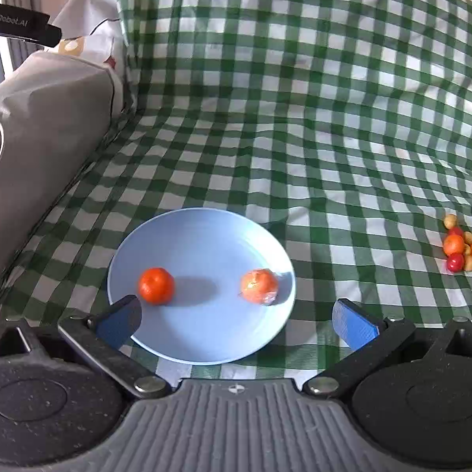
the plastic-wrapped orange at 259,285 physical width = 37 mm
the plastic-wrapped orange at 259,285 range from camera = 281 mm
the light blue plate at 206,248 depth value = 336 mm
real distance the light blue plate at 206,248 to the green checked cloth at 344,107 = 418 mm
